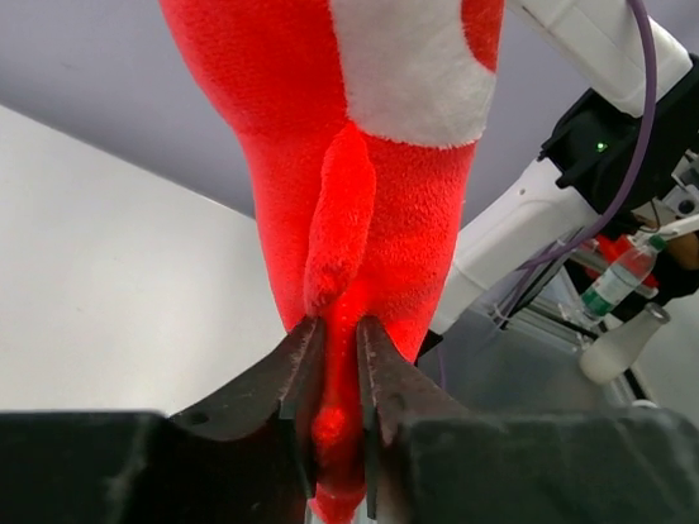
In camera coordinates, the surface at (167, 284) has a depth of 23.4in.
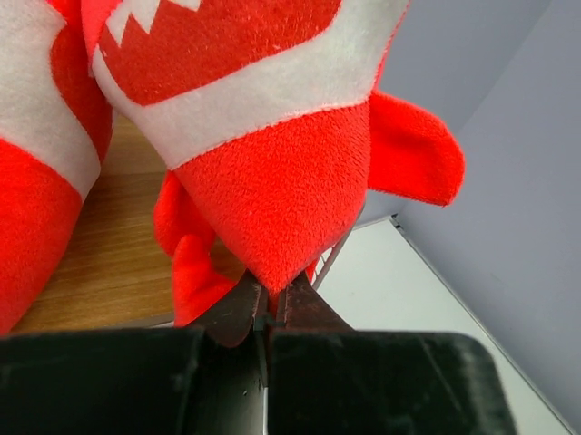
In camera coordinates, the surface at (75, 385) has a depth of 1.2in.
